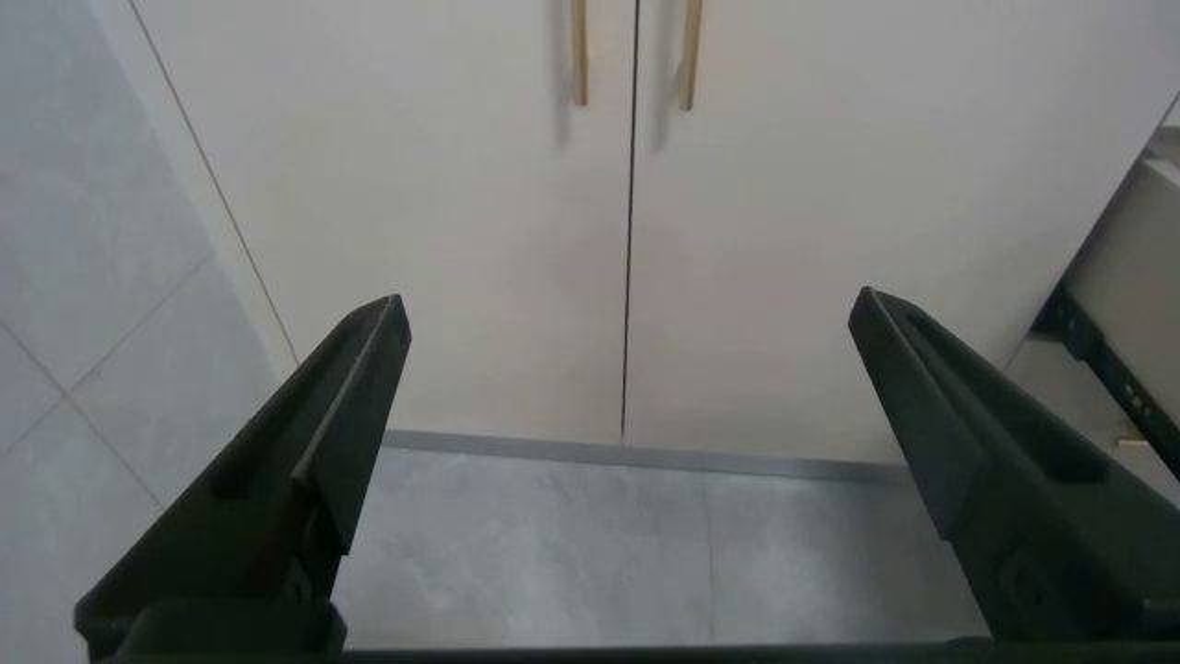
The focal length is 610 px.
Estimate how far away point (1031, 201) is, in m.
0.516
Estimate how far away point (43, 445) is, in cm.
48.3
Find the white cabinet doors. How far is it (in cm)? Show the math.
Location: (738, 222)
Edges: (633, 232), (1086, 232)
Apparent span = 1086 − 633 = 453 px
Actual span ≈ 40.1 cm
Distance from the camera = focal length × actual span / apparent span = 610 × 40.1 / 453 = 54.0 cm
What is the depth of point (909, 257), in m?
0.565
